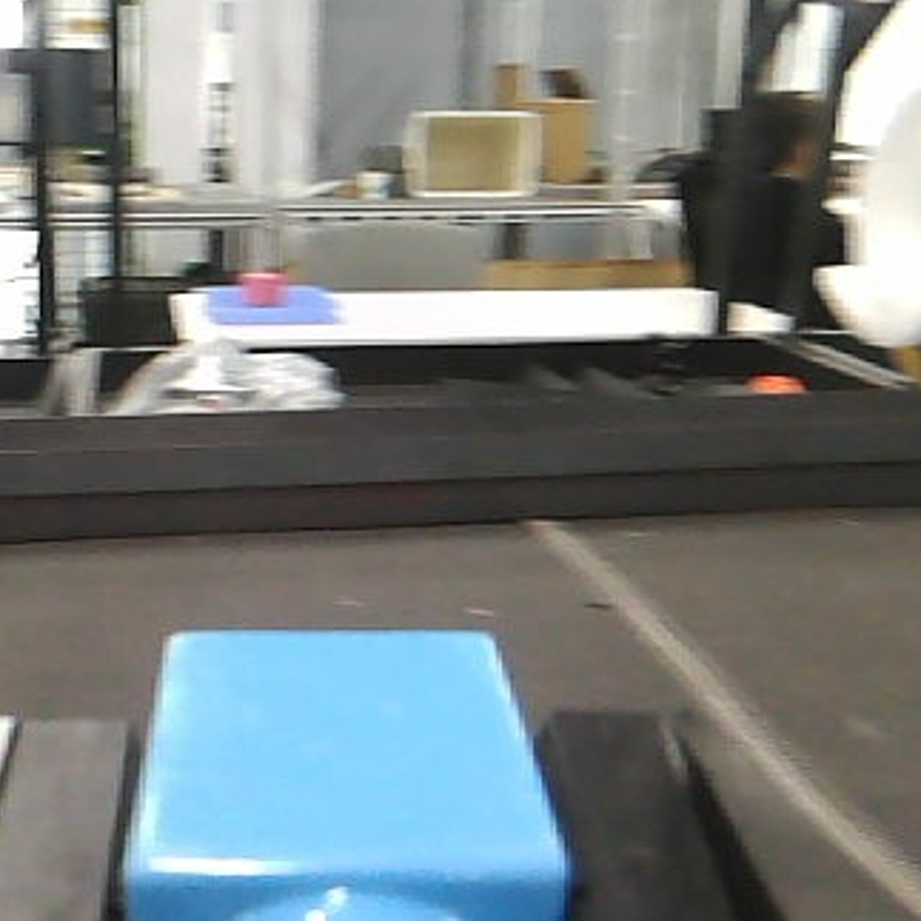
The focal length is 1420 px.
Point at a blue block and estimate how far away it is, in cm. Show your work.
Location: (349, 865)
Opposite edges: (129, 899), (566, 899)
Size in pixels = 566 - 129 = 437 px
Actual size: about 2.7 cm
Depth = focal length * actual size / size in pixels = 1420 * 2.7 / 437 = 8.8 cm
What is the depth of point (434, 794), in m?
0.094
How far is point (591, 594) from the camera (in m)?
1.019
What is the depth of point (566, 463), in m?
1.173
